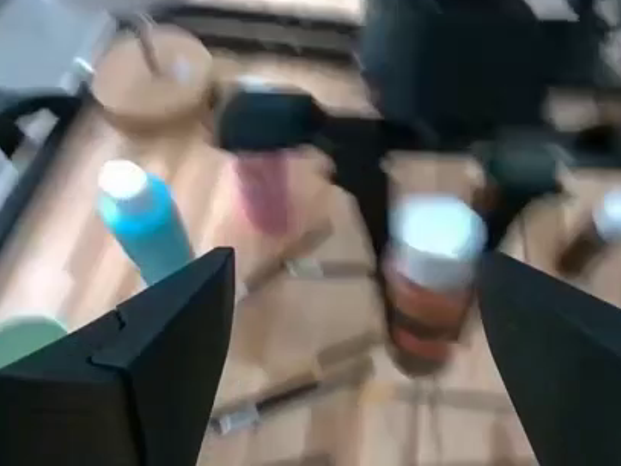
Towing the green cup located at (22,335) and the white cap located at (438,229) away from the lens together, is the green cup located at (22,335) the trailing one? No
Which half of a non-mirrored copy of this photo contains the white cap located at (438,229), left or right? Right
If the photo were read like a map with north at the top, which of the white cap located at (438,229) or the green cup located at (22,335) would be further north? The white cap
Suppose an object were set at the exact midpoint of the green cup located at (22,335) and the white cap located at (438,229). Would it show up right of the green cup located at (22,335) in the image? Yes
If a sensor reports each object's distance from the lens in meters, which reading would be higher, the green cup located at (22,335) or the white cap located at (438,229)? The green cup
